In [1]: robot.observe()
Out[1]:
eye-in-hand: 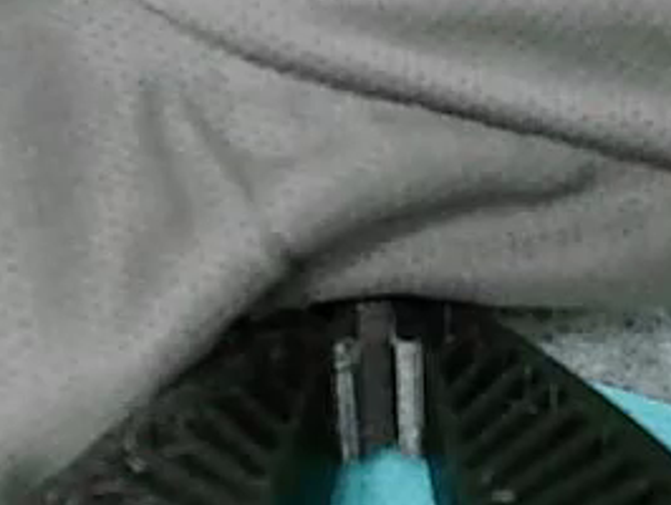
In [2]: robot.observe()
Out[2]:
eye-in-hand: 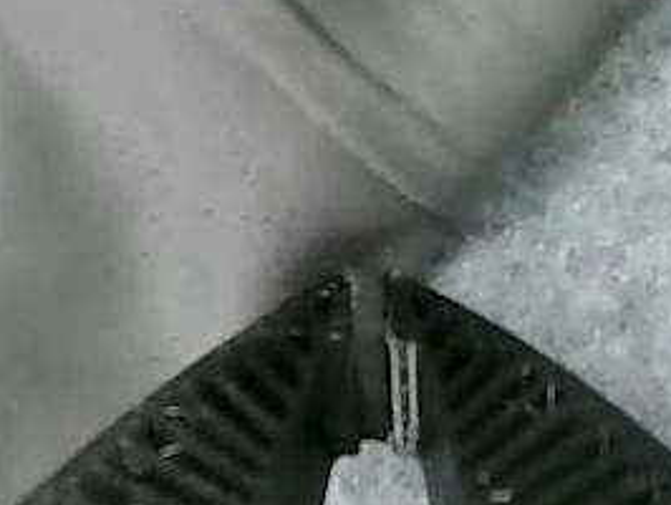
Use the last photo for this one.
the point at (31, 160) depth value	14.4 centimetres
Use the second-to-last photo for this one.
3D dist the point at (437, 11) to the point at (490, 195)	2.3 centimetres
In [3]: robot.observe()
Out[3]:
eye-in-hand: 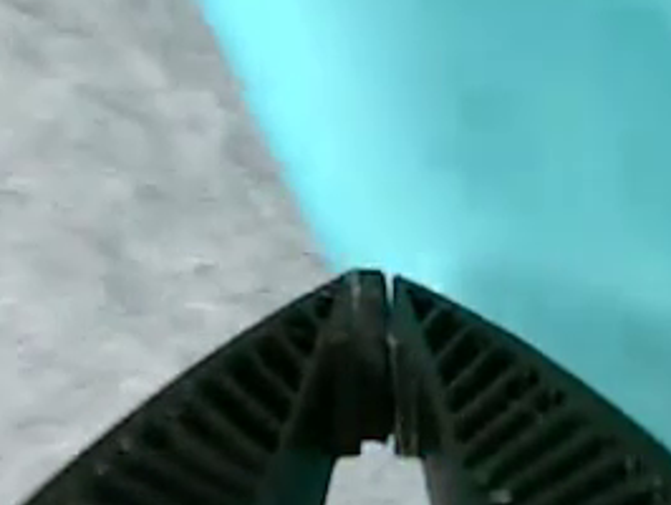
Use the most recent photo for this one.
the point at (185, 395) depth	10.8 centimetres
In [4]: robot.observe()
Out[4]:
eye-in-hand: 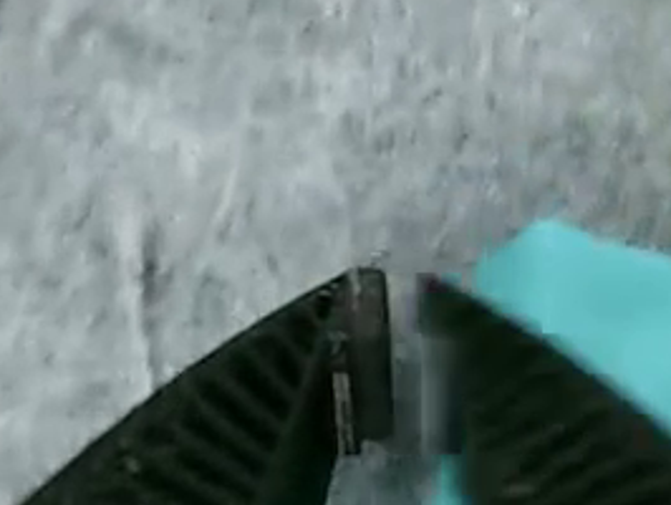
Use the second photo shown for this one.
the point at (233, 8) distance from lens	13.6 centimetres
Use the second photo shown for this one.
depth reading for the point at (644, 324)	12.7 centimetres
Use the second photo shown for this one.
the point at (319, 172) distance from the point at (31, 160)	3.6 centimetres
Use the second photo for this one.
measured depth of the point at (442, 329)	13.2 centimetres
